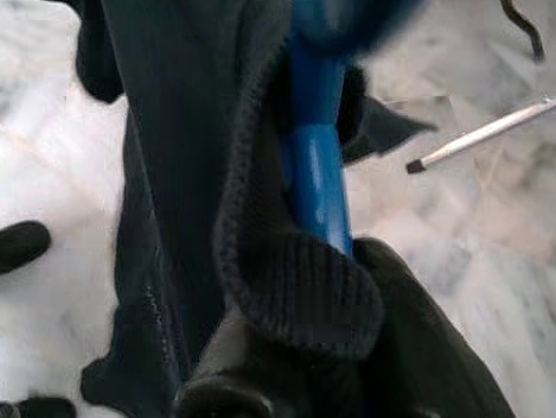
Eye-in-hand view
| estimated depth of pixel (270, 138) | 8.2 cm |
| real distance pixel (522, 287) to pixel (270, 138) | 105.7 cm |
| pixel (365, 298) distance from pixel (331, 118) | 3.6 cm |
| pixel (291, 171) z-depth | 8.4 cm |
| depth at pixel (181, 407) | 5.7 cm |
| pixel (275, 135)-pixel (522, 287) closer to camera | Pixel (275, 135) |
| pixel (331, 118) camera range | 8.6 cm |
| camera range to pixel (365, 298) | 6.3 cm |
